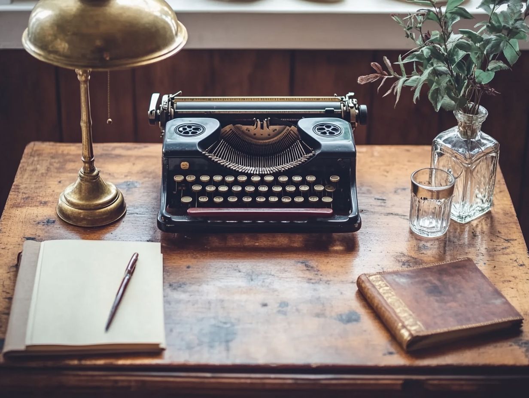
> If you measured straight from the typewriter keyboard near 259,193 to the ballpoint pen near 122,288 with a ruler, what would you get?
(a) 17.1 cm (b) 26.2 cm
b
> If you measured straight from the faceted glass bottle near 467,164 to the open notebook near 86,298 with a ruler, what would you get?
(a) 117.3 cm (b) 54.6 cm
b
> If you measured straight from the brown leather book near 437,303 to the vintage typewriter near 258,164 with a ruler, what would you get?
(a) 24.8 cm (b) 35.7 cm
b
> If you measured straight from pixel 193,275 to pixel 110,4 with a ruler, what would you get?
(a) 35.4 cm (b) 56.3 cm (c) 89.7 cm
a
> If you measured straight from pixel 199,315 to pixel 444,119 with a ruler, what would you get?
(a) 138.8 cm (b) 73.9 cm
b
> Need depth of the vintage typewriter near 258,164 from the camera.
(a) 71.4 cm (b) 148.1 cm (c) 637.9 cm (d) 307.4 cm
b
